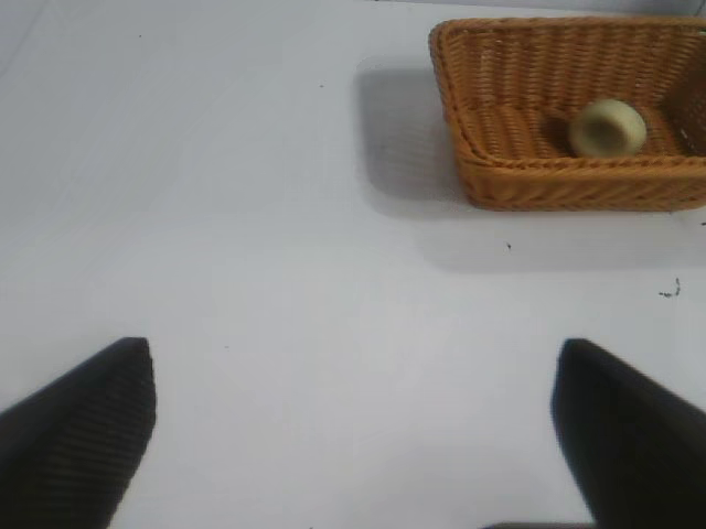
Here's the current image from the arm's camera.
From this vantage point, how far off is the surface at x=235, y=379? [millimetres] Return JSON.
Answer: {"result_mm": 360}
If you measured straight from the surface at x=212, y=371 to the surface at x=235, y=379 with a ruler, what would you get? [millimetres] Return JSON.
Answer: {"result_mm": 16}
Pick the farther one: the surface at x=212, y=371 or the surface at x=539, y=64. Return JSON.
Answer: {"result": "surface at x=539, y=64"}
